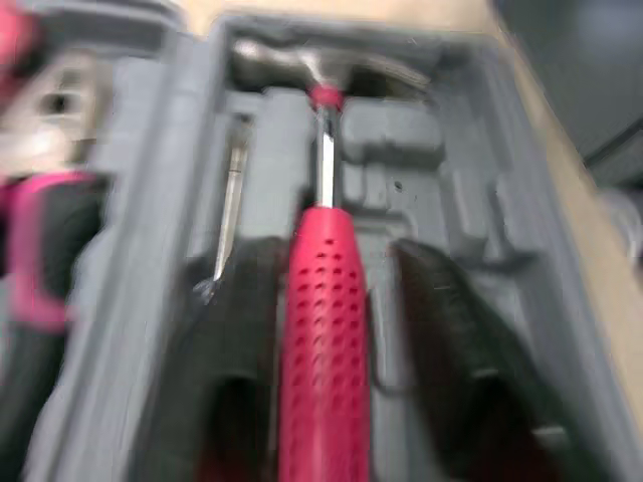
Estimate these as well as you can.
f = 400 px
> Which is closest to the camera between pixel column 561, row 128 and pixel column 79, row 177?
Pixel column 79, row 177
> I'd like to know which is nearer the camera: pixel column 333, row 154 or pixel column 401, row 335.
Pixel column 401, row 335
> Compare pixel column 466, row 231 with pixel column 78, row 364: which one is closer to the camera?
Pixel column 78, row 364
> In this picture, how far from the camera is pixel column 147, row 387?
About 8.1 cm
> Taking depth into account, what's the distance between pixel column 78, row 364 and pixel column 466, row 231?
About 10.2 cm
